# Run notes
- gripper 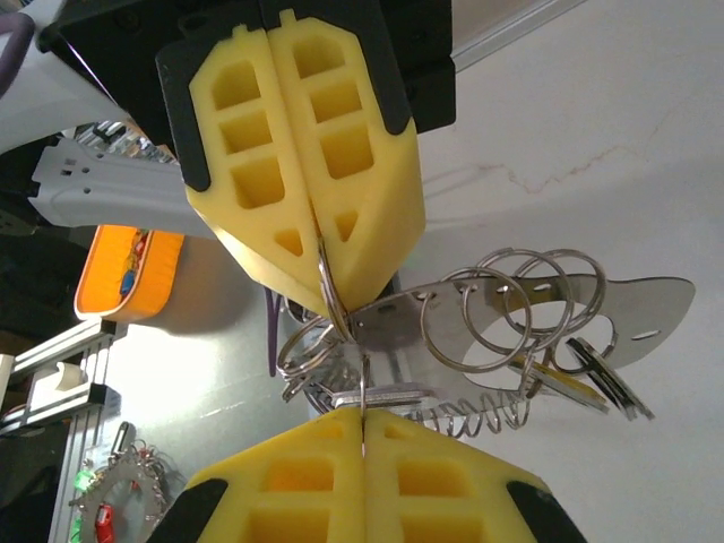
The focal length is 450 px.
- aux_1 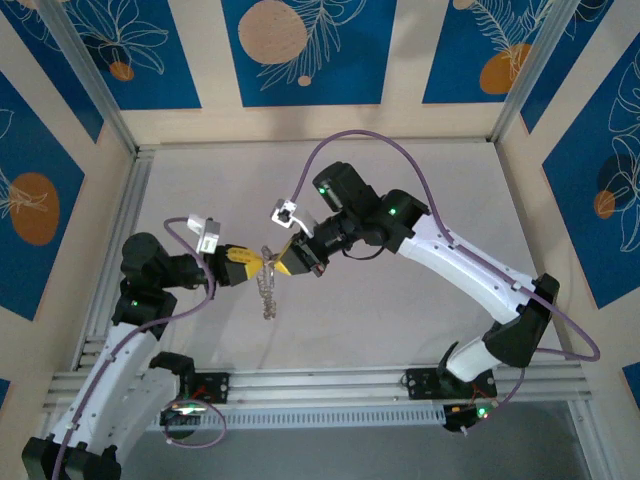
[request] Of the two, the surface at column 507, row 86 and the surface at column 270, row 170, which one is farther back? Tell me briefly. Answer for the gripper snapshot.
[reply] The surface at column 507, row 86 is the more distant one.
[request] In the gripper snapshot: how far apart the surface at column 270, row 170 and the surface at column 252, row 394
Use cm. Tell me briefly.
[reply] That's roughly 46.6cm.
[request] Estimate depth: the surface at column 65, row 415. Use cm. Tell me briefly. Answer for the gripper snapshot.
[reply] The depth is 68.7cm.
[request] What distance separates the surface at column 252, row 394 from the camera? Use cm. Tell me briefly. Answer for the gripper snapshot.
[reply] I'd say 51.7cm.
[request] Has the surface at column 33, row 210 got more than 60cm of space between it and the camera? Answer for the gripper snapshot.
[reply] No.
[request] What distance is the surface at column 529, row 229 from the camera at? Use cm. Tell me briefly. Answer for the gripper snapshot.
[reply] Roughly 41.7cm.
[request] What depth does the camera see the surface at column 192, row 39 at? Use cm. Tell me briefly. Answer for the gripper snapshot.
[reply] Roughly 10.1cm.
